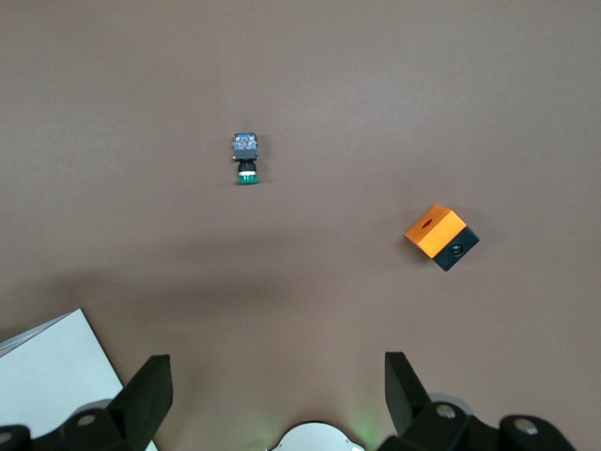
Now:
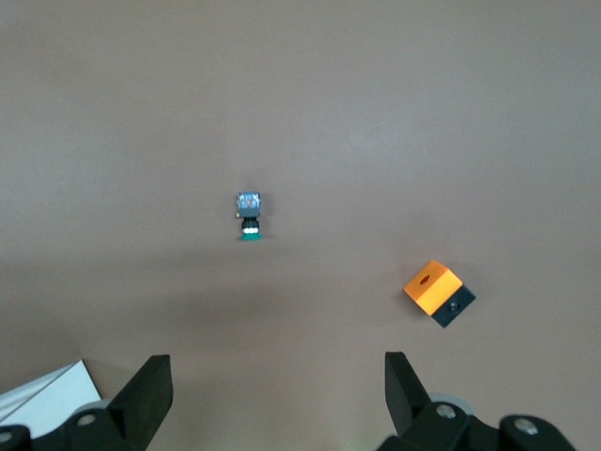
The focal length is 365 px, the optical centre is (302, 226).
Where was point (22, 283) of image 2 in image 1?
[16, 231]
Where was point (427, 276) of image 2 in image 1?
[430, 220]
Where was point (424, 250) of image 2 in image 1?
[427, 194]
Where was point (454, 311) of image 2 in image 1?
[457, 254]
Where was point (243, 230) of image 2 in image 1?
[240, 173]
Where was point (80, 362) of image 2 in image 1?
[78, 310]
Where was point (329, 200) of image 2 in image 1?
[328, 142]
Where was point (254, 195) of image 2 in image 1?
[251, 137]
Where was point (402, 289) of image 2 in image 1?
[403, 235]
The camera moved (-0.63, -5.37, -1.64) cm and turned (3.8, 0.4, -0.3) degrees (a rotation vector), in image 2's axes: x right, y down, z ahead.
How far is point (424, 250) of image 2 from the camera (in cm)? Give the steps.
In image 1: (427, 194)
Lens distortion: small
Without the rotation = (427, 194) rotated by (-3.8, -0.4, 0.3) degrees = (424, 219)
Parallax in y = 219 - 250 = -31 px
Pixels from centre = 219 - 226 = -7 px
Depth = (focal length × move down - pixels from centre × move ahead) / parallax = (365 × (-5.37) - (-7) × (-1.64)) / (-31) = (-1960.05 - 11.48) / (-31) = -1971.53 / (-31) = 63.6 cm
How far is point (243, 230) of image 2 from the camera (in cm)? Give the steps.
In image 1: (240, 173)
Lens distortion: small
Without the rotation = (240, 173) rotated by (-3.8, -0.4, 0.3) degrees = (238, 197)
Parallax in y = 197 - 230 = -33 px
Pixels from centre = 197 - 226 = -29 px
Depth = (focal length × move down - pixels from centre × move ahead) / parallax = (365 × (-5.37) - (-29) × (-1.64)) / (-33) = (-1960.05 - 47.56) / (-33) = -2007.61 / (-33) = 60.8 cm
